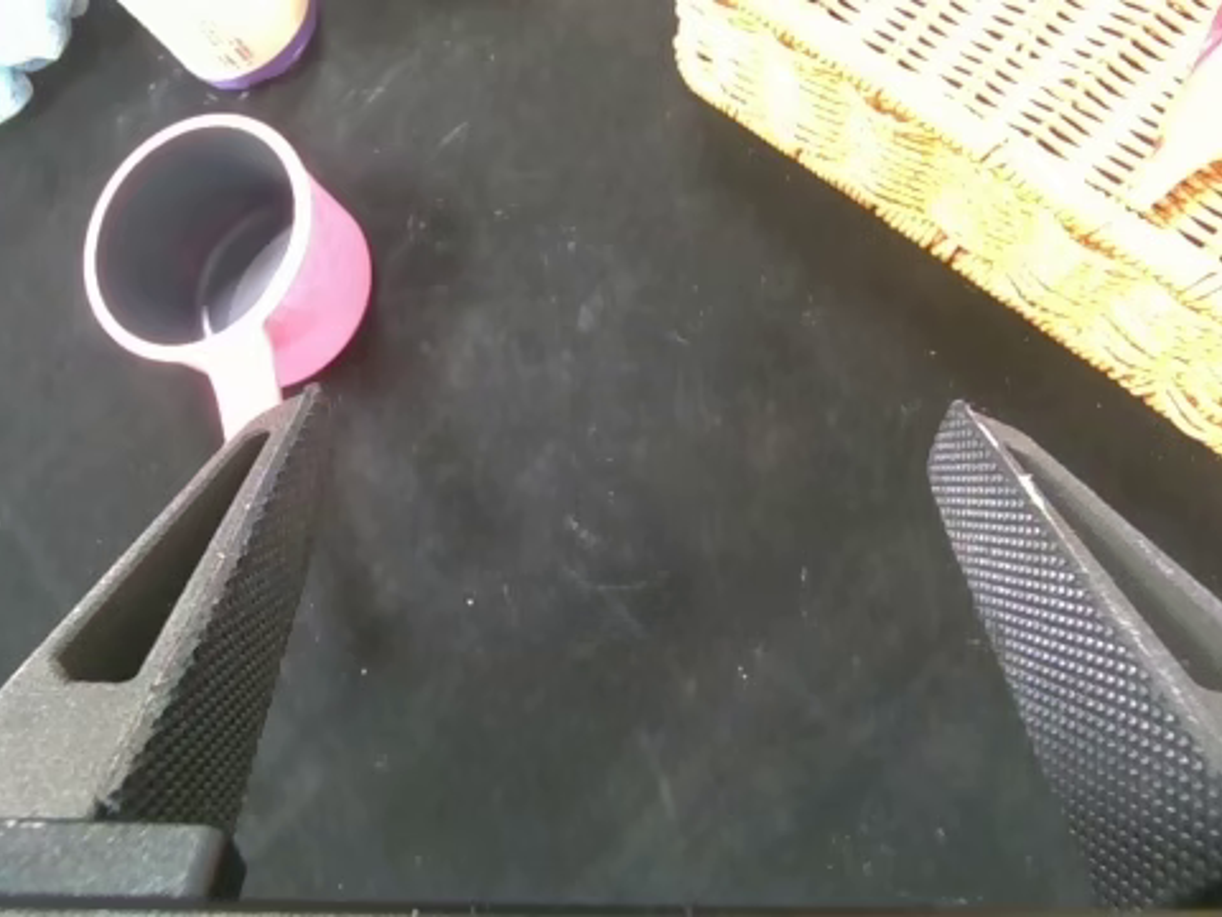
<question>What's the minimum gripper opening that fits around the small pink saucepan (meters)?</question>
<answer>0.097 meters</answer>
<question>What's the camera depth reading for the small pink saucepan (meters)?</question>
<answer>0.341 meters</answer>
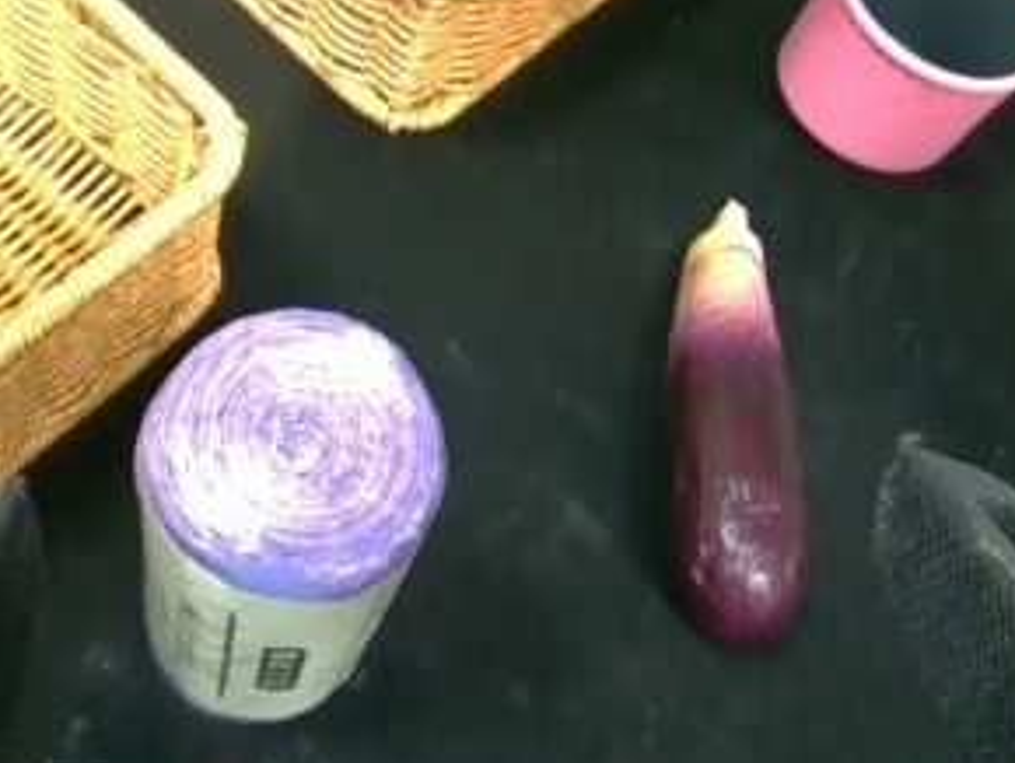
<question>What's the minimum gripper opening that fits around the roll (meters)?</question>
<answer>0.059 meters</answer>
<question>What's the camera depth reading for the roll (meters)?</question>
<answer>0.229 meters</answer>
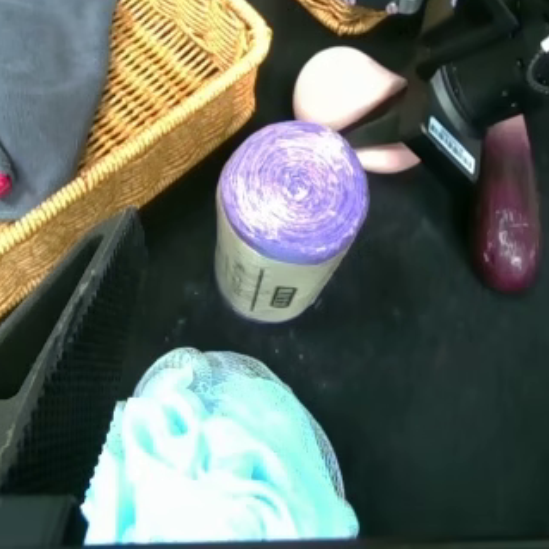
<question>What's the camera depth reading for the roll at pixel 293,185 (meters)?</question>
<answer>0.229 meters</answer>
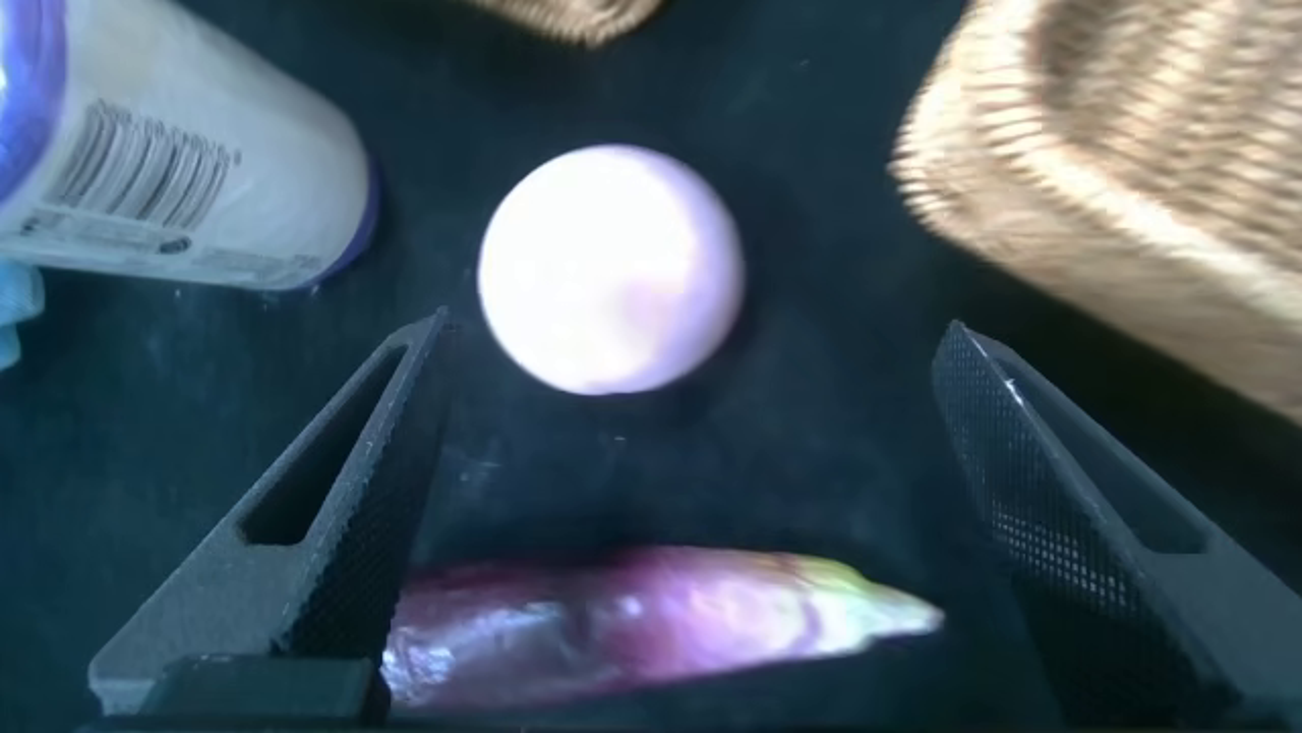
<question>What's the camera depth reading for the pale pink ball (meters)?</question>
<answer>0.160 meters</answer>
